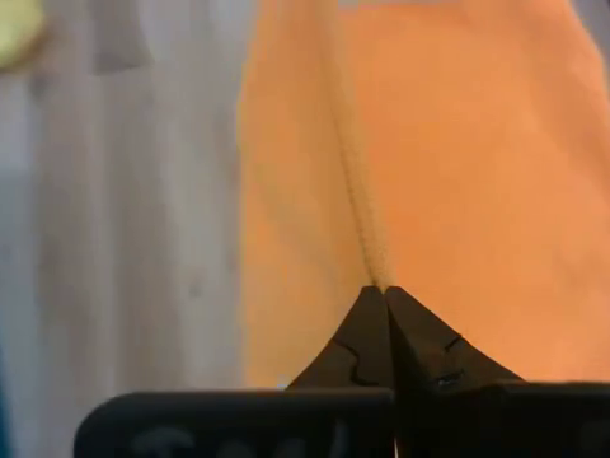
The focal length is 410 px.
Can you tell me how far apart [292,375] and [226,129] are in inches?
6.17

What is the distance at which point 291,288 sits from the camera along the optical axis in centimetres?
23.4

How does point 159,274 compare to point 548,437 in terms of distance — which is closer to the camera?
point 548,437

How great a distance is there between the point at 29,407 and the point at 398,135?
25.9 cm

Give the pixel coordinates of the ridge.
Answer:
[345, 127]

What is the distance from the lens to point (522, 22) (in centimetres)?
26.4

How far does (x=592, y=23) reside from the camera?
265mm

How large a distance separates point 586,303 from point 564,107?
0.402 feet

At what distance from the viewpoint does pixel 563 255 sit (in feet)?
0.737

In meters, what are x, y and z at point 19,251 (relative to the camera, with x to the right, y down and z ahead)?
(-0.172, 0.014, 0.263)

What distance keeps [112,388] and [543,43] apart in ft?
1.108

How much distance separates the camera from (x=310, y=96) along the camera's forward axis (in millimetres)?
255

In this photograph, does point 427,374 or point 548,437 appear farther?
point 427,374

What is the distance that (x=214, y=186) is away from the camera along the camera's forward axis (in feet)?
0.856

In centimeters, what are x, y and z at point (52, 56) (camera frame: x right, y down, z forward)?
(-17.2, -11.8, 29.7)

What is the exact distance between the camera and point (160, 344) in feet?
0.786

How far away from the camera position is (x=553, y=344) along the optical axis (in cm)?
21.3

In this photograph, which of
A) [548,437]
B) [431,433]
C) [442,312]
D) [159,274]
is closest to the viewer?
[548,437]
